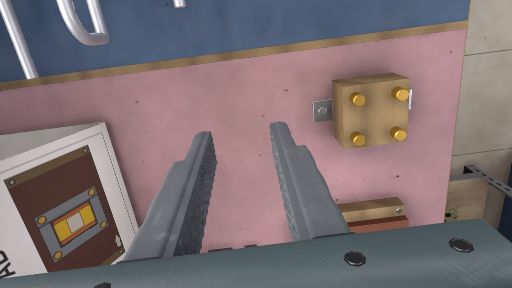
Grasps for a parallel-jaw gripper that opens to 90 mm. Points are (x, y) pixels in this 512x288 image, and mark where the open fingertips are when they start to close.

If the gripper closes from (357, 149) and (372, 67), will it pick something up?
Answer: Yes

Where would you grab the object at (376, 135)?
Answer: [[326, 115], [411, 104]]

